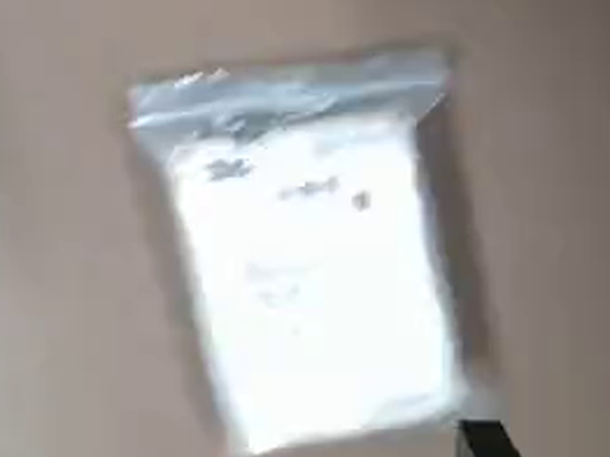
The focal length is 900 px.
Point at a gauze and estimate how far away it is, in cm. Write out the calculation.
Location: (317, 243)
Edges: (287, 65), (327, 441)
Size in pixels = sqrt((327 - 287)^2 + (441 - 65)^2) = 378 px
Actual size ≈ 12.1 cm
Distance = focal length * actual size / size in pixels = 900 * 12.1 / 378 = 28.8 cm
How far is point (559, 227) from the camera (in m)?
0.285
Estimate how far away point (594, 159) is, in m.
0.282
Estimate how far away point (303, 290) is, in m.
0.278
